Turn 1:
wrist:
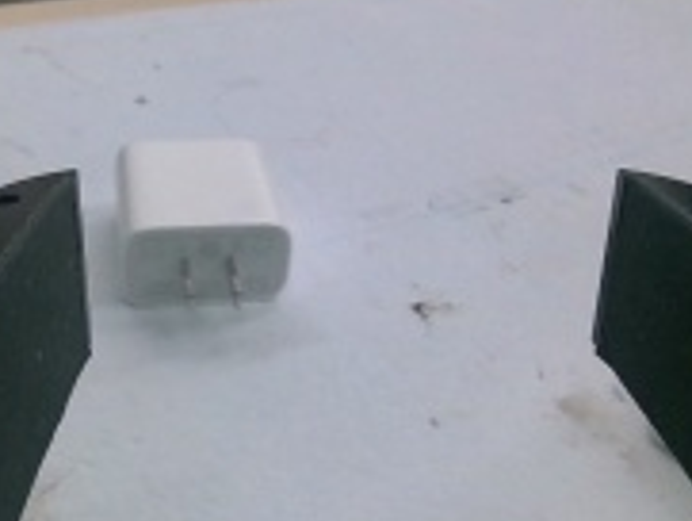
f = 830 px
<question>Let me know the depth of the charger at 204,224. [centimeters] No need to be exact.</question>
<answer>Roughly 23 cm from the viewpoint.</answer>
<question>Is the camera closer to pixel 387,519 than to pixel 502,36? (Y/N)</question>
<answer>Y</answer>
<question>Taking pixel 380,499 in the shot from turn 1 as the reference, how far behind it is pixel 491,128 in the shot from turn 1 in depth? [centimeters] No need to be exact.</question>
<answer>Just about 16 cm.</answer>
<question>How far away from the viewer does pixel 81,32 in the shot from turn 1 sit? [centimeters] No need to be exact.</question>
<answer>It's about 38 cm away.</answer>
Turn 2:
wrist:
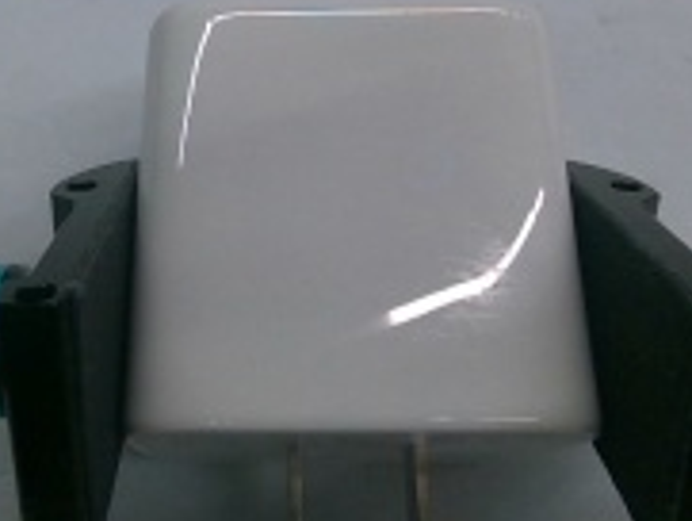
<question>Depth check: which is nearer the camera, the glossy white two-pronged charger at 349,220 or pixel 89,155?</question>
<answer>the glossy white two-pronged charger at 349,220</answer>
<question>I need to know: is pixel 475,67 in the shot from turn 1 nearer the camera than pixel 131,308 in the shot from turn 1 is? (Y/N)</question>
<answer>N</answer>
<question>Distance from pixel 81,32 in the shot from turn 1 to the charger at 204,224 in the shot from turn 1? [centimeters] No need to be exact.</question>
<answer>Best guess: 20 cm.</answer>
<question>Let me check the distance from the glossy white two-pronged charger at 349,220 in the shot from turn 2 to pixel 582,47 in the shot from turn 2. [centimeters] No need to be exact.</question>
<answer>Best guess: 7 cm.</answer>
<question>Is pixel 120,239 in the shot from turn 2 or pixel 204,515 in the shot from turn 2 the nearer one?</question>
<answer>Pixel 120,239 in the shot from turn 2 is nearer the lens.</answer>
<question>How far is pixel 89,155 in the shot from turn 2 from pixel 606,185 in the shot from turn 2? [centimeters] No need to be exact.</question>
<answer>About 7 cm, straight-line.</answer>
